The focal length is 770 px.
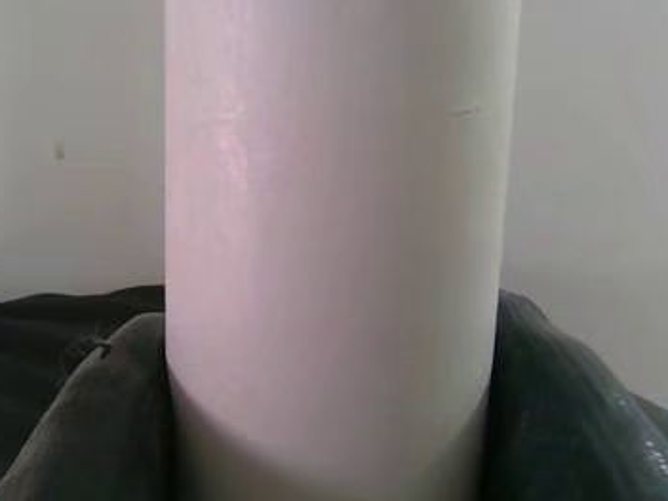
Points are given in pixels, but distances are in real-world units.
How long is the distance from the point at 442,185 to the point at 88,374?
38mm

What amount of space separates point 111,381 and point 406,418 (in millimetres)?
27

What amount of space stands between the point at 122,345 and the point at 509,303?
4.1cm

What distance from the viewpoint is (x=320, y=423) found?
6.7 cm

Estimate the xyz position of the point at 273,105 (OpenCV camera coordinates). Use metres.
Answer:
(-0.005, -0.012, 0.065)

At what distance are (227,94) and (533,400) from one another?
38 millimetres

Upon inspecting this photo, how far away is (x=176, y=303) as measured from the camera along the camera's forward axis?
7.5 centimetres

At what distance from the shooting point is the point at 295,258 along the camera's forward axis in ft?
0.22

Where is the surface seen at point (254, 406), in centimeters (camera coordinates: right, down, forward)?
(-0.7, 1.4, 6.8)

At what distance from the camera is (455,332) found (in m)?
0.07

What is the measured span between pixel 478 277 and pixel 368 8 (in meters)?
0.03

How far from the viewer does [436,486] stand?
71 millimetres

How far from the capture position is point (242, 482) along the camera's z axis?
0.228 feet

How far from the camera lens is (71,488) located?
0.191 ft

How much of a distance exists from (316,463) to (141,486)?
0.050ft

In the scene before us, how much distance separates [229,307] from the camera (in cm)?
6.9

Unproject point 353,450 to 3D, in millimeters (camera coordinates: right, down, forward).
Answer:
(2, 17, 67)

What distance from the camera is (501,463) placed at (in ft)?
0.24
